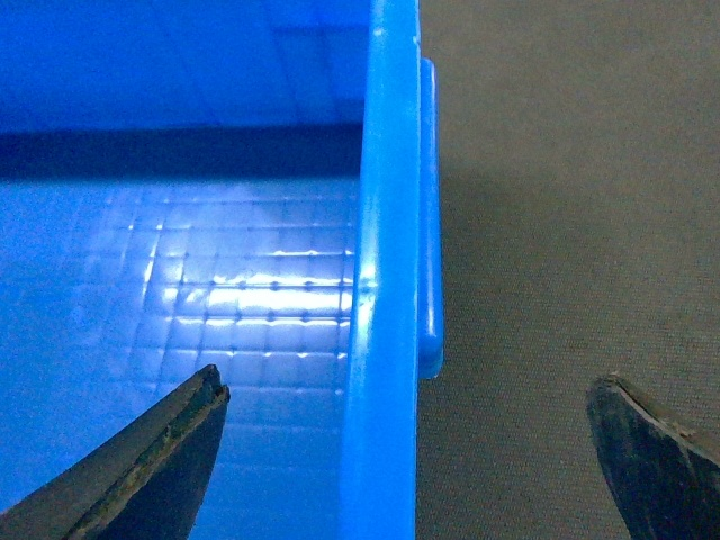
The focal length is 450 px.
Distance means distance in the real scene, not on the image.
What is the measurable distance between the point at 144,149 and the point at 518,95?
28.8cm

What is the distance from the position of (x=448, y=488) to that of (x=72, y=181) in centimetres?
33.3

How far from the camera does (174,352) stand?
0.271m

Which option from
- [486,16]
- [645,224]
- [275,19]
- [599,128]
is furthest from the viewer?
[486,16]

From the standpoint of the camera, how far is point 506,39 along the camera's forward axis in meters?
0.375

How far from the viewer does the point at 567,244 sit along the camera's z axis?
28.6cm

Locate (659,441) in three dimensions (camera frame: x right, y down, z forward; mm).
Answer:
(51, 28, 78)

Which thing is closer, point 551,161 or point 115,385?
point 115,385

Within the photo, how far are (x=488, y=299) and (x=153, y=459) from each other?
0.229 m

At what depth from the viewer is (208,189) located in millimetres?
317

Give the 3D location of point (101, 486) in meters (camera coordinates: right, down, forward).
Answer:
(-0.039, 0.030, 0.065)

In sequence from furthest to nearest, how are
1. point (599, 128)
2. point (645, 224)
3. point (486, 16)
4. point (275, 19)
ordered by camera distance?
point (486, 16) > point (599, 128) > point (645, 224) > point (275, 19)

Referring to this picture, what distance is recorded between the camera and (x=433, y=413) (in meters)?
0.247

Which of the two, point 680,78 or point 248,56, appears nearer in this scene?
point 248,56

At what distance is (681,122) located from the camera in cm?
32.3

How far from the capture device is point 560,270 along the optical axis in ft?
0.914

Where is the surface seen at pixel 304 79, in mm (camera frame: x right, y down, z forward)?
(-40, -125, 280)

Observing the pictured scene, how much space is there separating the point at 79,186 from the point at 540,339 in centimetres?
33.7

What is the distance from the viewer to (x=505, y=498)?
0.226 metres

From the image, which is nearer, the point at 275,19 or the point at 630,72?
the point at 275,19

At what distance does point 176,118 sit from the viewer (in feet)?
1.072

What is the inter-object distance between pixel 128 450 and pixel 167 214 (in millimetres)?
271

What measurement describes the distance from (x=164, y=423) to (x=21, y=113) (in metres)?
0.368
